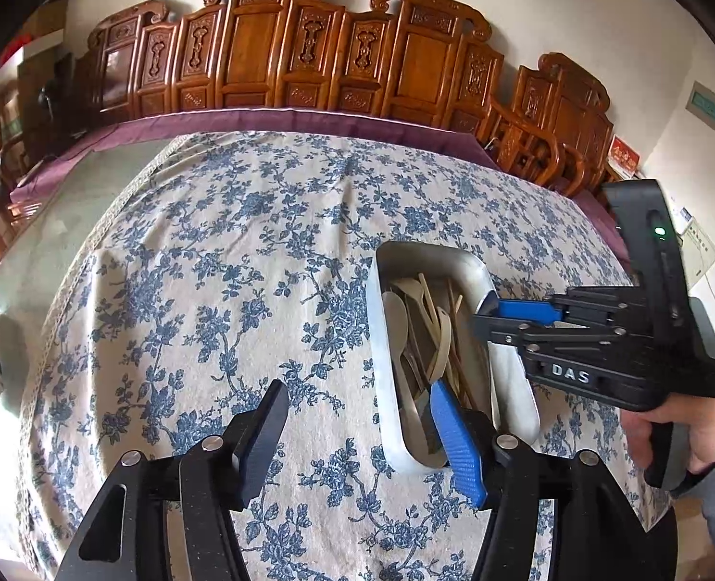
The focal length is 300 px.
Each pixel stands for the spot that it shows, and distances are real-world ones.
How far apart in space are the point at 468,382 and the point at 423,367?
0.054 metres

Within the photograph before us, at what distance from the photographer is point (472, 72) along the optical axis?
943 millimetres

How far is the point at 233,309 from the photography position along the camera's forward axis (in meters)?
0.266

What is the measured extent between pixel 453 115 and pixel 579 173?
60.5cm

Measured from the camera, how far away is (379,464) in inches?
7.87

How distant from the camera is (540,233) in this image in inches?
18.94

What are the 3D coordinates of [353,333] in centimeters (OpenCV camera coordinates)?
(-0.4, 4.0, 27.4)

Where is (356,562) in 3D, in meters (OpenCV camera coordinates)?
(-0.002, 0.194, 0.145)

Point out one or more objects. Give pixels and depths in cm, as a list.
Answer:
- flowered tablecloth (217,296): 27.3 cm
- tray (378,320): 23.4 cm

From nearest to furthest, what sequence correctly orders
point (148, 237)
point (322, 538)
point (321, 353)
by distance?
point (322, 538) < point (321, 353) < point (148, 237)

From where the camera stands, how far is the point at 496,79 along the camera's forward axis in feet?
3.122

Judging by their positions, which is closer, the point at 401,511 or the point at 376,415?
the point at 401,511

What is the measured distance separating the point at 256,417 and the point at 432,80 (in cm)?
132.1

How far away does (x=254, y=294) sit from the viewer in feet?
0.928

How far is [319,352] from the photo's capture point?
0.255m

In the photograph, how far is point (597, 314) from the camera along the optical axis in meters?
0.154

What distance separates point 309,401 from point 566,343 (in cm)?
19.0

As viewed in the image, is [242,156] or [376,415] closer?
[376,415]
